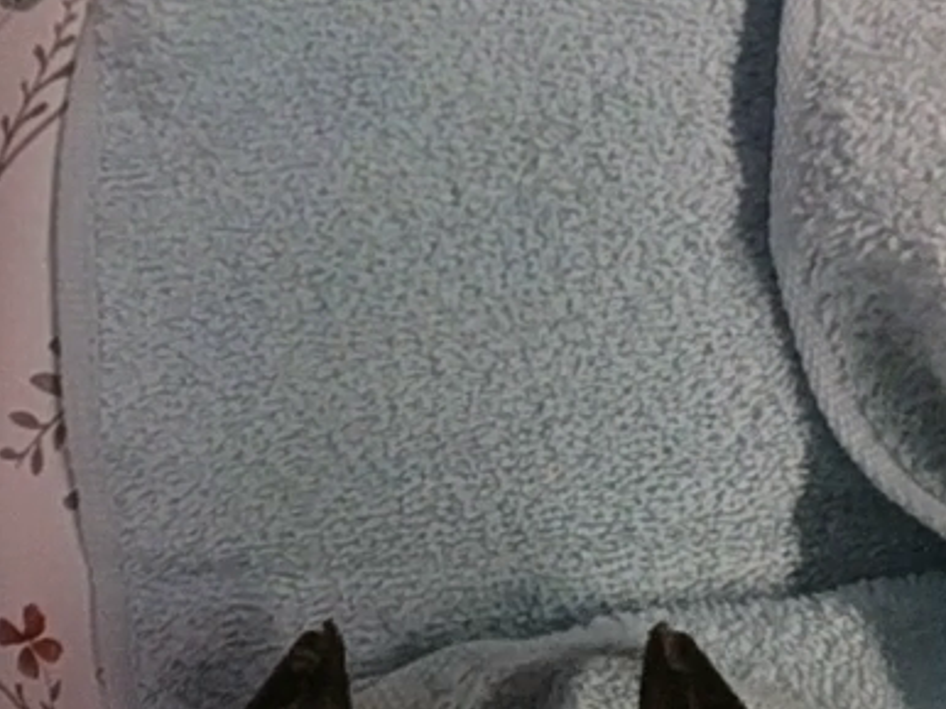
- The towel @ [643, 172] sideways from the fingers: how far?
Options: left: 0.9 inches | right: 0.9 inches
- right: 0.9 inches
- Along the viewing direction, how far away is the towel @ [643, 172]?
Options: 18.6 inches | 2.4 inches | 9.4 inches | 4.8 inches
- 4.8 inches
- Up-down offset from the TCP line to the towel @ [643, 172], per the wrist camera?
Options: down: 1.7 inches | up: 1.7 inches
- up: 1.7 inches
